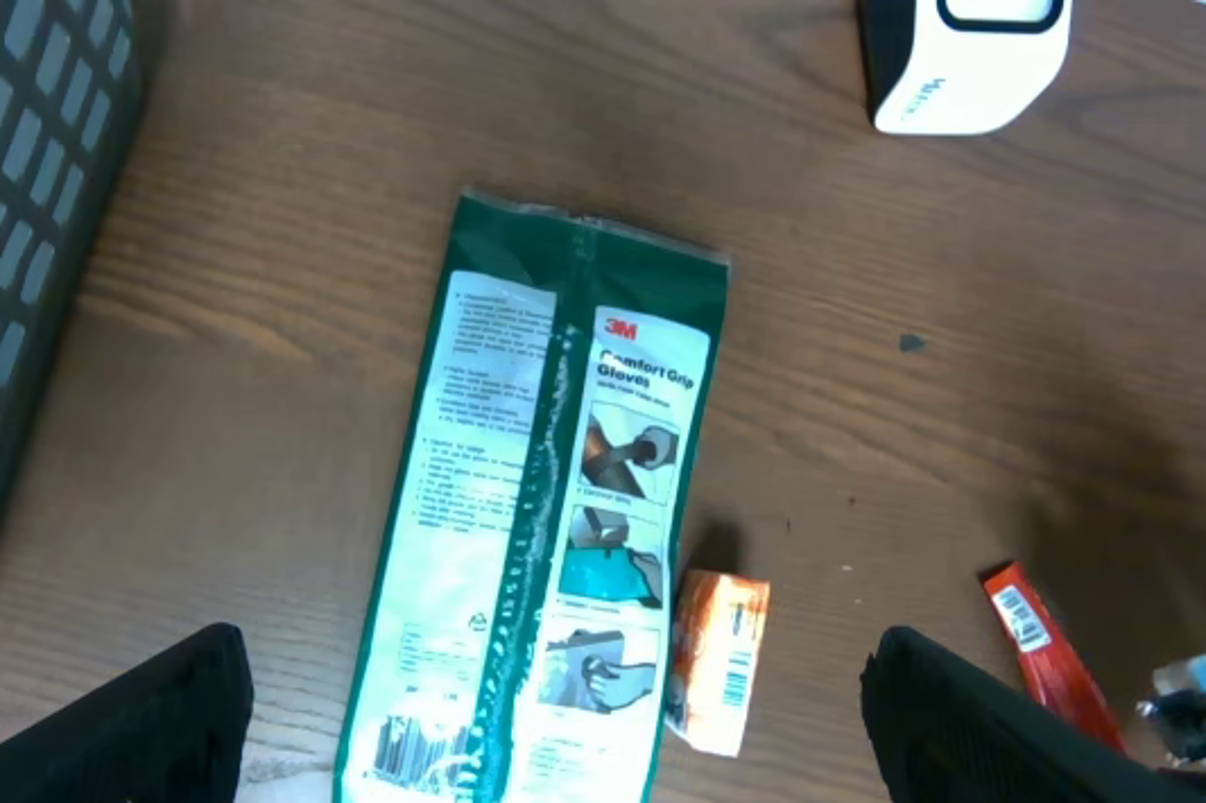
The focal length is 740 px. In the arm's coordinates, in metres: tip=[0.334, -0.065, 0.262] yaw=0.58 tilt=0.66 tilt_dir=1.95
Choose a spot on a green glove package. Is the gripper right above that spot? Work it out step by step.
Green glove package: at (505, 709)
Spot straight below the gripper: (468, 583)
Offset right in the picture ≈ 0.017 m
Offset up in the picture ≈ -0.053 m
Picture right, in the arm's axes = (cos(yaw), sin(yaw)) = (cos(0.58), sin(0.58)) = (0.836, 0.548)
Picture up, in the arm's axes = (-sin(yaw), cos(yaw)) = (-0.548, 0.836)
Move = offset right · picture right + offset up · picture up = 0.017 · (0.836, 0.548) + (-0.053) · (-0.548, 0.836) = (0.043, -0.035) m
Target = tip + move = (0.334, -0.065) + (0.043, -0.035) = (0.377, -0.100) m
Distance to move = √(0.043² + (-0.035)²) = 0.055 m
Lined up (within 0.02 m)? 0.055 ≥ 0.02, so no
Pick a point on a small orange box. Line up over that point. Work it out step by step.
Small orange box: at (720, 618)
Spot straight below the gripper: (468, 583)
Offset right in the picture ≈ 0.110 m
Offset up in the picture ≈ -0.015 m
Picture right, in the arm's axes = (cos(yaw), sin(yaw)) = (cos(0.58), sin(0.58)) = (0.836, 0.548)
Picture up, in the arm's axes = (-sin(yaw), cos(yaw)) = (-0.548, 0.836)
Move = offset right · picture right + offset up · picture up = 0.110 · (0.836, 0.548) + (-0.015) · (-0.548, 0.836) = (0.100, 0.048) m
Target = tip + move = (0.334, -0.065) + (0.100, 0.048) = (0.434, -0.017) m
Distance to move = √(0.100² + 0.048²) = 0.111 m
Already lined up (within 0.02 m)? 0.111 ≥ 0.02, so no
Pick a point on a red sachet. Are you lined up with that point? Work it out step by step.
Red sachet: at (1057, 677)
Spot straight below the gripper: (468, 583)
Offset right in the picture ≈ 0.307 m
Offset up in the picture ≈ -0.048 m
Picture right, in the arm's axes = (cos(yaw), sin(yaw)) = (cos(0.58), sin(0.58)) = (0.836, 0.548)
Picture up, in the arm's axes = (-sin(yaw), cos(yaw)) = (-0.548, 0.836)
Move = offset right · picture right + offset up · picture up = 0.307 · (0.836, 0.548) + (-0.048) · (-0.548, 0.836) = (0.283, 0.128) m
Target = tip + move = (0.334, -0.065) + (0.283, 0.128) = (0.617, 0.063) m
Distance to move = √(0.283² + 0.128²) = 0.311 m
Lined up (within 0.02 m)? 0.311 ≥ 0.02, so no
